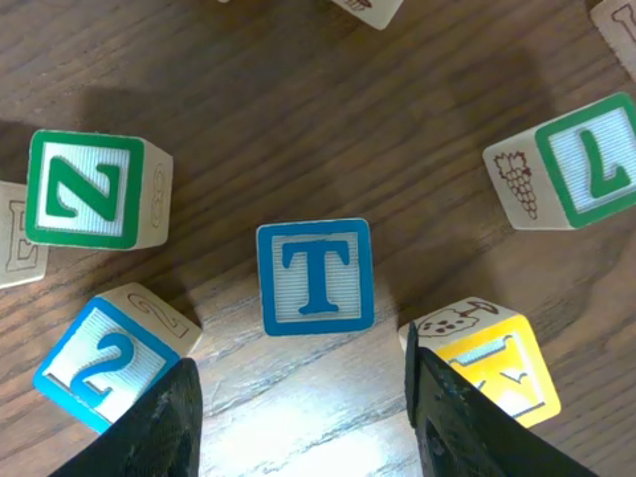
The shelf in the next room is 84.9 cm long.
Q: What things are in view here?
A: Toy blocks, wood-grain surface, black gripper fingers
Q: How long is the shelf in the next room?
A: 84.9 cm
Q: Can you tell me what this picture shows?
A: Wooden alphabet and number blocks with coloured borders are scattered on a dark wood-grain surface, with two black gripper fingers reaching in from the bottom.
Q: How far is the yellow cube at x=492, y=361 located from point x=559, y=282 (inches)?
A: approx. 2 inches
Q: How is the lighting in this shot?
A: Uneven, with bright glare near the bottom
